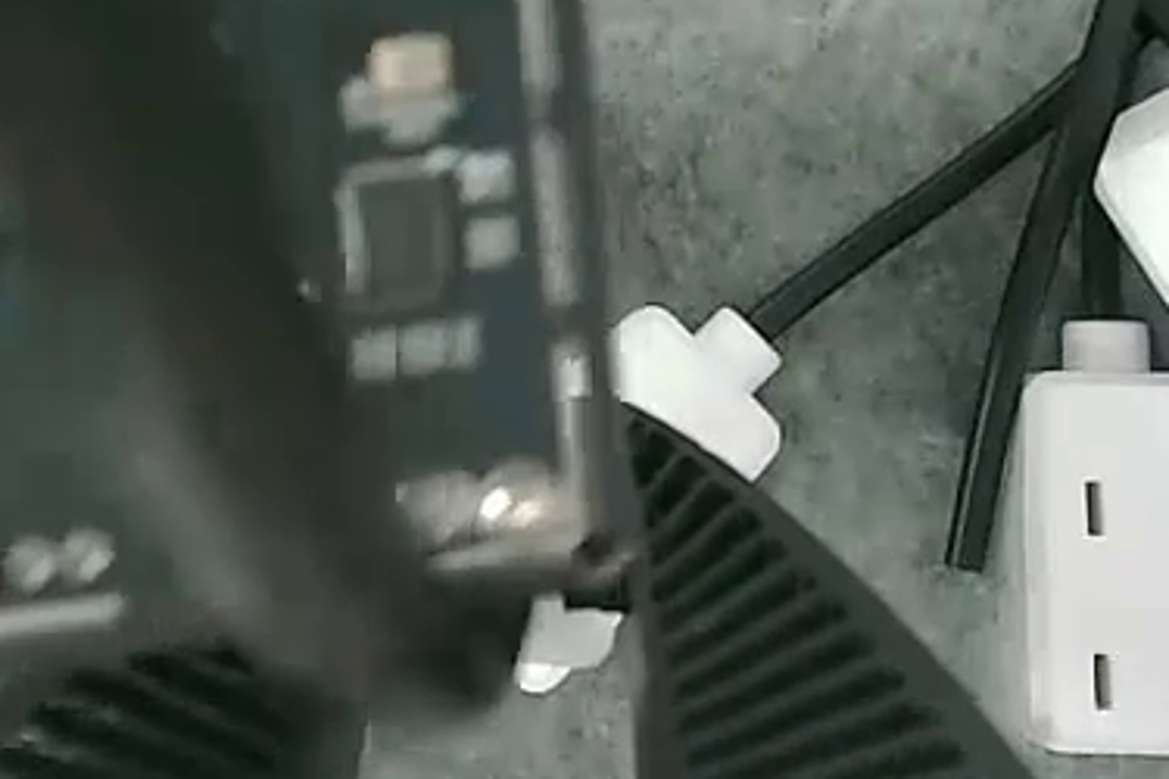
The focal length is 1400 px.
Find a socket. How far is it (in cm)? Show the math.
Location: (1151, 581)
Edges: (1128, 322), (1128, 755)
Size in pixels = 755 - 322 = 433 px
True size ≈ 5.6 cm
Depth = focal length × true size / size in pixels = 1400 × 5.6 / 433 = 18.1 cm
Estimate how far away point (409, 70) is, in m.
0.098
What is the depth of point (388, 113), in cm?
9.9
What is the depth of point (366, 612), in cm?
9.9
